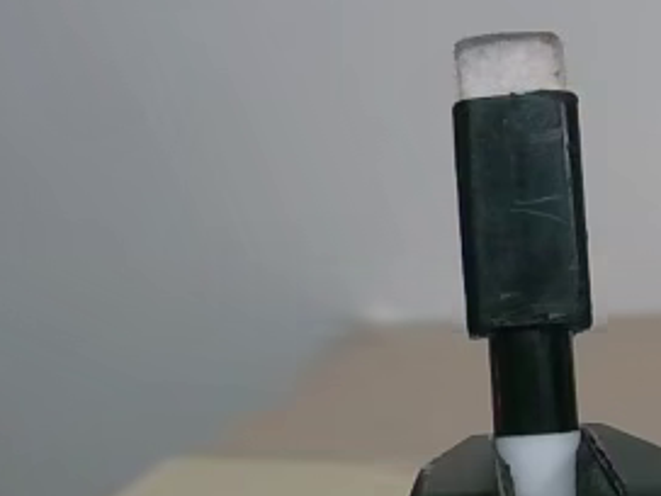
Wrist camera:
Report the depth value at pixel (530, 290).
around 9.7 cm
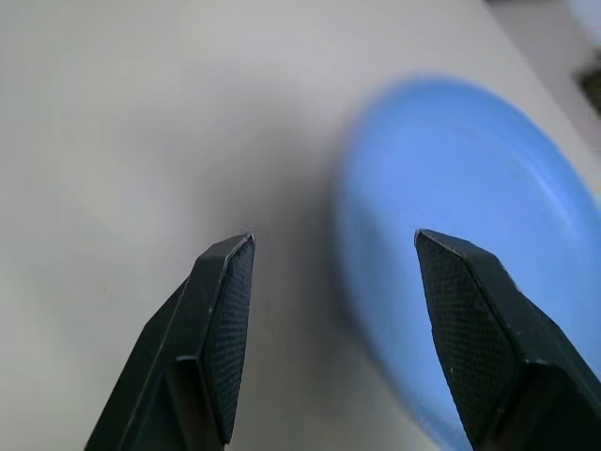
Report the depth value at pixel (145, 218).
around 13.1 cm
